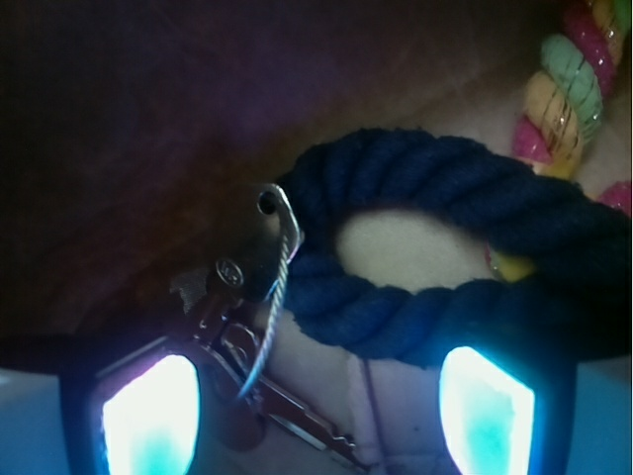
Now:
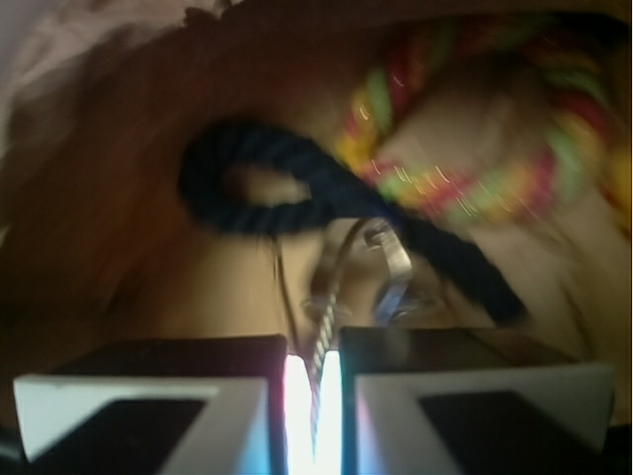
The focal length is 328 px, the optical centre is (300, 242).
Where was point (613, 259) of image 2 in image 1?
out of view
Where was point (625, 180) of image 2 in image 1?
out of view
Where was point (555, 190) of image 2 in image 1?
out of view
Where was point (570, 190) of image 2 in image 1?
out of view
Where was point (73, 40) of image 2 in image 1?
out of view
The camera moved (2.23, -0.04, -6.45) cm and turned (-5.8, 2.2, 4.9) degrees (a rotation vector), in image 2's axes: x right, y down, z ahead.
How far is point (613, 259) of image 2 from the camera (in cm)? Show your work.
Match in image 1: out of view, so can't triangulate
Estimated depth: about 10.6 cm
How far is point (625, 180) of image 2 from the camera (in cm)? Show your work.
Match in image 1: out of view, so can't triangulate
Estimated depth: about 9.8 cm
